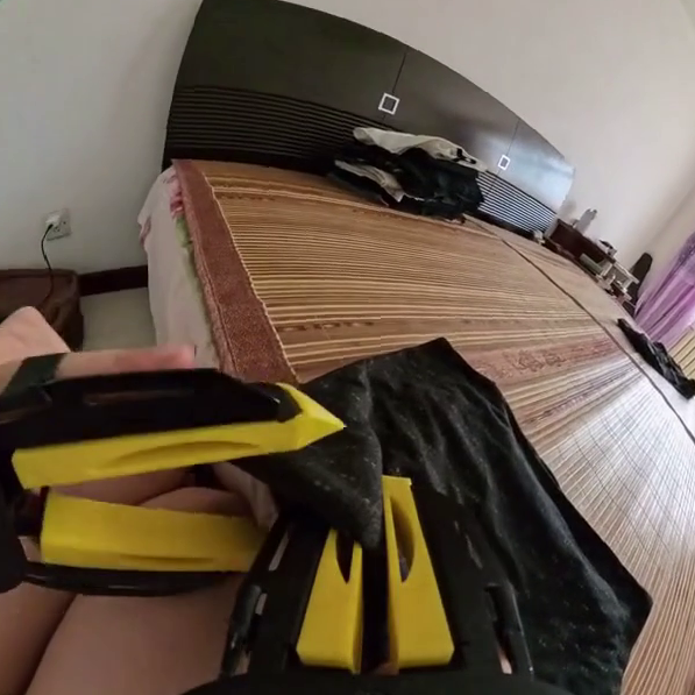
Q: the depth at pixel (413, 654)?
A: 42 mm
Q: Depth estimate for pixel (510, 177), please.
A: 1683 mm
Q: Next: pixel (660, 468) or pixel (636, 377), which is closer to the camera?
A: pixel (660, 468)
Q: How far is pixel (439, 688) from where the picture was taken?
A: 31 mm
Q: Estimate the real-world distance between pixel (463, 370) and pixel (439, 688).
A: 389 mm
Q: How far into the scene is pixel (463, 370), counting from the camera?
A: 397 mm
